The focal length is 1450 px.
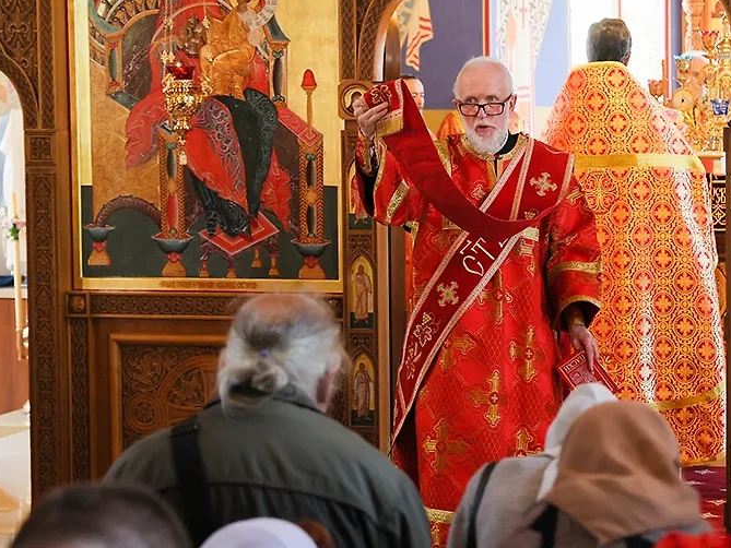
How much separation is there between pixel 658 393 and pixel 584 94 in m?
1.45

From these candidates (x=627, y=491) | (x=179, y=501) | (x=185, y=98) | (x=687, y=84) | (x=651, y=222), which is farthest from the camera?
(x=687, y=84)

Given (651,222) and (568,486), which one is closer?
(568,486)

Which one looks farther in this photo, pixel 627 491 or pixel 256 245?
pixel 256 245

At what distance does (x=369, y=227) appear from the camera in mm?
5841

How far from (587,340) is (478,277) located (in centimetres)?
42

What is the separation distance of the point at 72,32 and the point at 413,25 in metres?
4.01

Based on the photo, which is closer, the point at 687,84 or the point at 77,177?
the point at 77,177

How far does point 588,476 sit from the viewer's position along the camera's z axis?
7.14 ft

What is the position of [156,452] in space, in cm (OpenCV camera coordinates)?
(-37, 32, 260)

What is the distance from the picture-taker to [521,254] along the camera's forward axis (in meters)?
4.88

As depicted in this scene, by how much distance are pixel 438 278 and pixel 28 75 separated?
2222 mm

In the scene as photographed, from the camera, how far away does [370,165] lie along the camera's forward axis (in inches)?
193

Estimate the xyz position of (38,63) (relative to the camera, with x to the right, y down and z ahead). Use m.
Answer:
(-1.36, -0.88, 6.12)

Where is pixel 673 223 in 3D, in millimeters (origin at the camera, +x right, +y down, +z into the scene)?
(1434, -237, 6712)

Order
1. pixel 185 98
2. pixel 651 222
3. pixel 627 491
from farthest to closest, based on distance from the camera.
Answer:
pixel 651 222, pixel 185 98, pixel 627 491

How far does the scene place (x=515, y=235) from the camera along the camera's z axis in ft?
15.9

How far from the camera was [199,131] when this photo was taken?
20.0ft

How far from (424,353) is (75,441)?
6.27 ft

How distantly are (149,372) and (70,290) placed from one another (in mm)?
480

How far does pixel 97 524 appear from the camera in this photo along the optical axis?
1.67 meters

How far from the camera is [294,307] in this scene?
271 centimetres

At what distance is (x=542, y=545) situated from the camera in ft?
7.40
